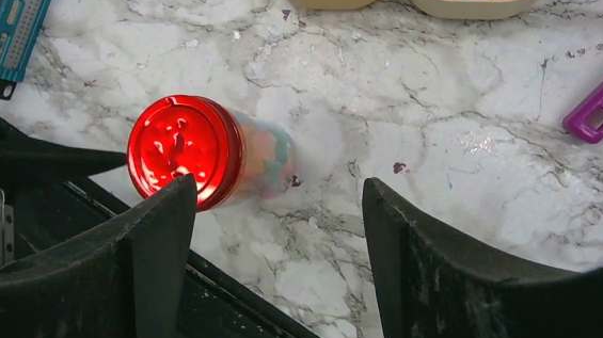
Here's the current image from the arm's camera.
How far do the arm's fingertips sit from the red lid at <185, 135>? Report lengths in millimeters.
Answer: 88 mm
Looking at the image, does the purple scoop at <597, 115> sit to the right of the end effector?
Answer: Yep
41 mm forward along the gripper axis — would that still leave it short of the purple scoop at <597, 115>?
Answer: Yep
